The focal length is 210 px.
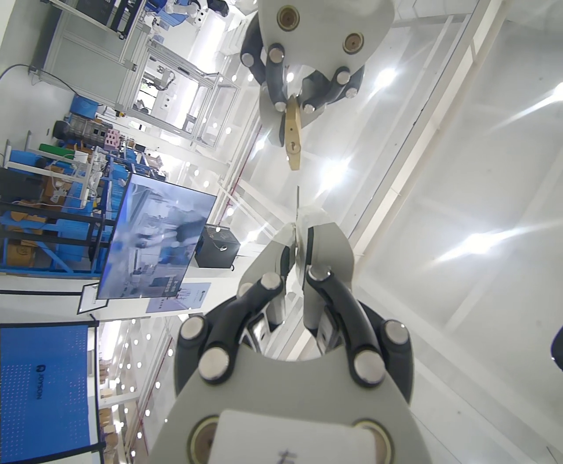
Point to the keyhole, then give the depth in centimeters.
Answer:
(292,144), 16.3 centimeters

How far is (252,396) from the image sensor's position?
0.170 ft

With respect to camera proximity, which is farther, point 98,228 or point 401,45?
point 401,45

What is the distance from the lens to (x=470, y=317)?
2.554 meters

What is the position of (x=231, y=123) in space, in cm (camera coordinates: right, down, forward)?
(-127.3, -223.4, 468.2)

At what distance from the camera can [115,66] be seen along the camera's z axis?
1.939 metres

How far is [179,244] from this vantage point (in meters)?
2.210

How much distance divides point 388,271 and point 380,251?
1.069 ft

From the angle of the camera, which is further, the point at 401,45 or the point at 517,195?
the point at 401,45

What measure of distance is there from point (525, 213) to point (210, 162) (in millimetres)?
5037

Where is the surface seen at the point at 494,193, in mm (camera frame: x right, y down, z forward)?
(2428, -347, 2417)

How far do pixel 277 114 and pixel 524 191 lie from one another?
10.951 ft

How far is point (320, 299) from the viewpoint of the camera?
0.085m

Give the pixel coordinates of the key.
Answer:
[298, 196]

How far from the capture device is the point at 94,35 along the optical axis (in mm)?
1723

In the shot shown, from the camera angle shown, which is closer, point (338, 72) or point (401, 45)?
point (338, 72)

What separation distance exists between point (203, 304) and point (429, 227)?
363.7 centimetres

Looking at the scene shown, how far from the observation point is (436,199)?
9.441ft

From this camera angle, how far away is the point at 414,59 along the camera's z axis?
3017mm
